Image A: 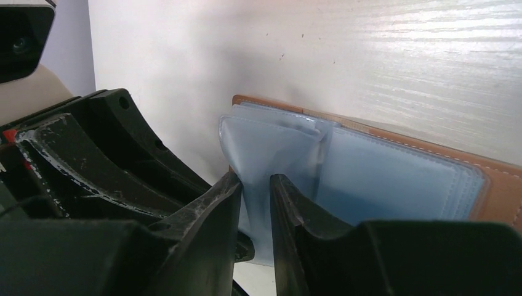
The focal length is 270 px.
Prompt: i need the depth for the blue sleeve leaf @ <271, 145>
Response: about 13.4 cm

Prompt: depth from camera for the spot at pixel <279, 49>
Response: about 16.2 cm

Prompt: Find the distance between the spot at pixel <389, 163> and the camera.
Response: about 11.9 cm

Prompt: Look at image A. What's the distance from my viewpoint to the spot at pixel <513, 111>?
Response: about 9.0 cm

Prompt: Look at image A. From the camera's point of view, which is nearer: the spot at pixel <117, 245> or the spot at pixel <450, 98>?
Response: the spot at pixel <117, 245>

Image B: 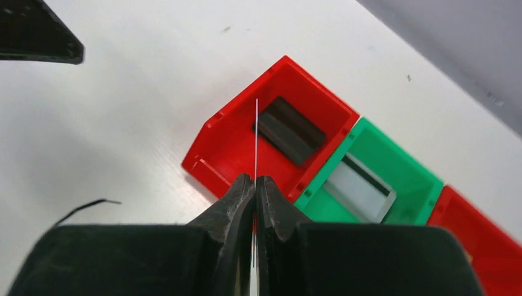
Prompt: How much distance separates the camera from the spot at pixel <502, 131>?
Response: about 46.0 cm

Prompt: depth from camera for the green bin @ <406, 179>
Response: about 32.1 cm

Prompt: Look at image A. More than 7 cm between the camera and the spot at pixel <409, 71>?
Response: yes

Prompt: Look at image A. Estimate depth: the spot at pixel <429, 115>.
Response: about 10.8 cm

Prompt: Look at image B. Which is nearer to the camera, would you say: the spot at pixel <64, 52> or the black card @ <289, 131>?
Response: the spot at pixel <64, 52>

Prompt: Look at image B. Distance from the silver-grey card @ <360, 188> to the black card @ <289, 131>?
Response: about 11.7 cm

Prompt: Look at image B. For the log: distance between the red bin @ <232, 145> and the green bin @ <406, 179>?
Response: about 22.1 cm

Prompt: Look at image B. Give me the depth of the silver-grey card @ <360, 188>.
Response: about 34.1 cm

